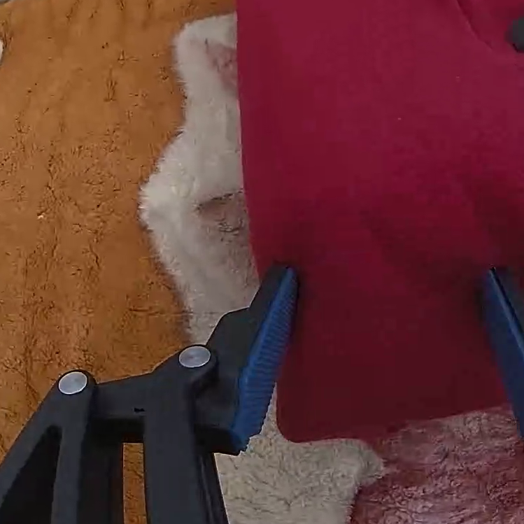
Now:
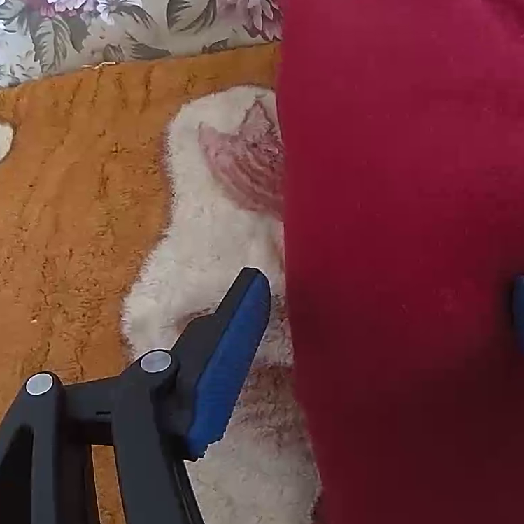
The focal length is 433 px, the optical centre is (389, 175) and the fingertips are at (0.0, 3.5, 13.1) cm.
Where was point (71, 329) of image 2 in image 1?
[84, 220]
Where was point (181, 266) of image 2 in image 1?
[200, 158]
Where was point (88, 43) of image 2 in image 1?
out of view
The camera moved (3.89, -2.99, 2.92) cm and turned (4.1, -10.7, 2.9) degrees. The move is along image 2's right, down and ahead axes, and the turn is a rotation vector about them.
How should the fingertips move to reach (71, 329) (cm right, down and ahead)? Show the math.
In image 1: (84, 220)
Lens distortion: too large to triangulate
Depth ≈ 14.2 cm
Right of the camera ≈ -13.9 cm
Down from the camera ≈ 6.7 cm
Offset = (right, down, depth) - fingertips = (-13.9, 6.7, 14.2) - (0.0, 3.5, 13.1) = (-13.9, 3.2, 1.1) cm
If I closed now, would that point be between the fingertips? no
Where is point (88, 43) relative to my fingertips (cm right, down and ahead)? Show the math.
In image 1: out of view, so can't triangulate
Depth ≈ 23.7 cm
Right of the camera ≈ -21.0 cm
Down from the camera ≈ -9.2 cm
Offset = (right, down, depth) - fingertips = (-21.0, -9.2, 23.7) - (0.0, 3.5, 13.1) = (-21.0, -12.7, 10.6) cm
If I closed now, would that point be between the fingertips? no
